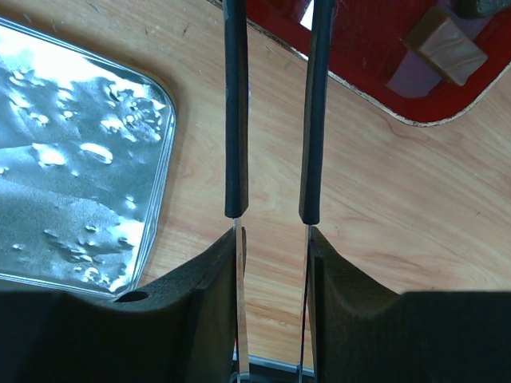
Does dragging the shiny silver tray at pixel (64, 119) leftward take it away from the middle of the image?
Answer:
yes
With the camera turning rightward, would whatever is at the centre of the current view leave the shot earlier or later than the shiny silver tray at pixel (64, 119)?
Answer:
later
